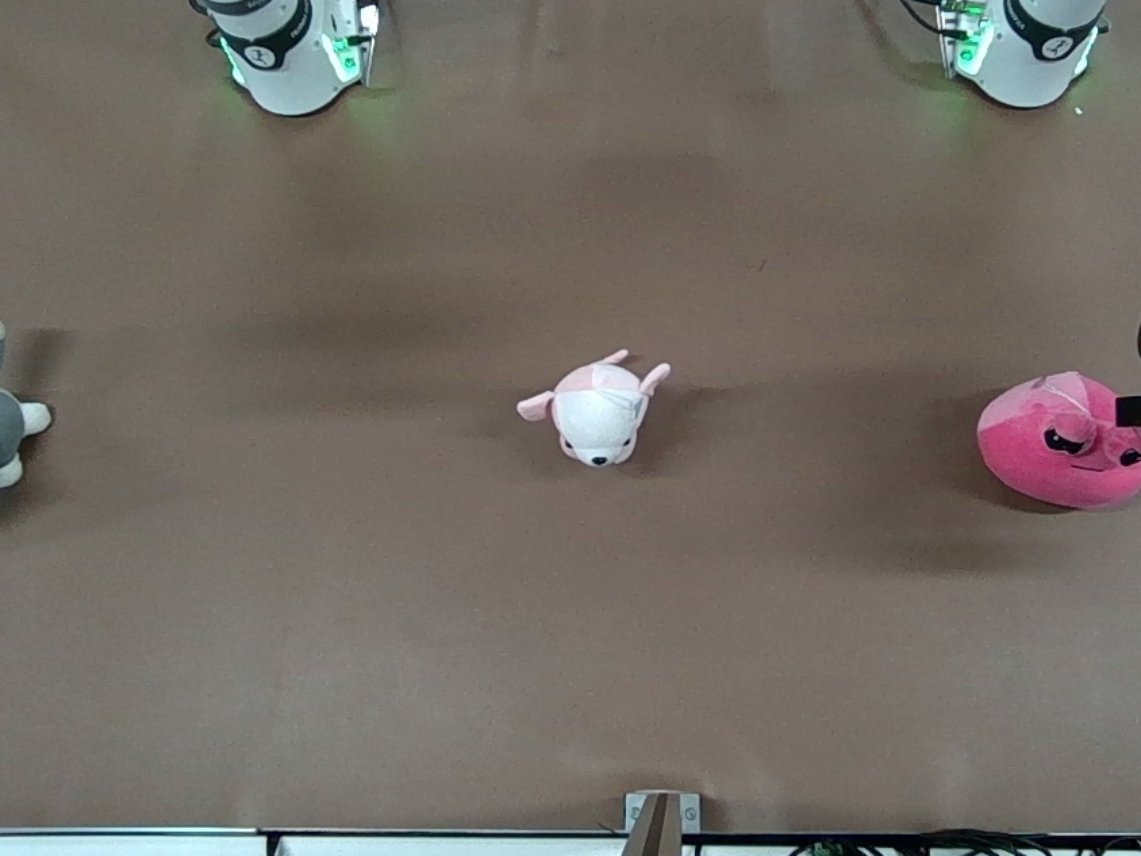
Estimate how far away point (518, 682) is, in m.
1.01
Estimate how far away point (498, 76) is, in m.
1.32
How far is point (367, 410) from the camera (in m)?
1.14
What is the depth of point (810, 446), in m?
1.11
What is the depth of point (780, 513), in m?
1.08
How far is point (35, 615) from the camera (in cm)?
105.1
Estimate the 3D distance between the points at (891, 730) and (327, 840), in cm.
62.9
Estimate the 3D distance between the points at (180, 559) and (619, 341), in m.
0.60
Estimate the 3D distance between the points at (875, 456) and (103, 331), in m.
1.02
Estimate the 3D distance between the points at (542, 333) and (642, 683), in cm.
45.5
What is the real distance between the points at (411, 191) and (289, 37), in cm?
24.5
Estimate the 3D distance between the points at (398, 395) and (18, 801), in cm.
59.8
